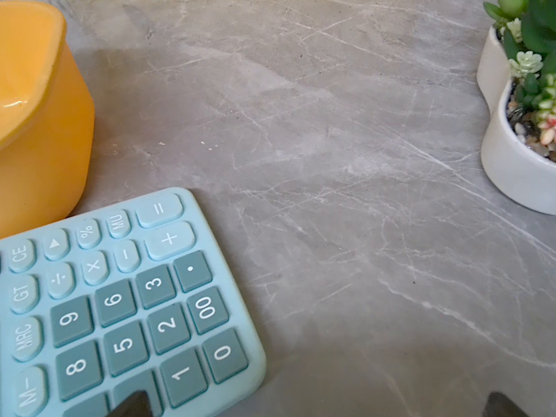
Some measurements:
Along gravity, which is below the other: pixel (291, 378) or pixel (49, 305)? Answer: pixel (291, 378)
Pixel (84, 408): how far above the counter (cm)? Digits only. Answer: 2.2
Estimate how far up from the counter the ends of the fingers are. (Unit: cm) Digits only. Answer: 6.4
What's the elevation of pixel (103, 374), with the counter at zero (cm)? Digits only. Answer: 1.9
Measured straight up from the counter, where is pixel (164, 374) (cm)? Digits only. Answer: 1.7
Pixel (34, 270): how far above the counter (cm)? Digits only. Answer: 2.2
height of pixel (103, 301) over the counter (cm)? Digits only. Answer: 2.0
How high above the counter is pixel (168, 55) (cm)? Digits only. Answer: 0.0
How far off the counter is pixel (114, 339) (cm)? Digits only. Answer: 1.9
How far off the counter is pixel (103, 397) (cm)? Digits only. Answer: 2.1
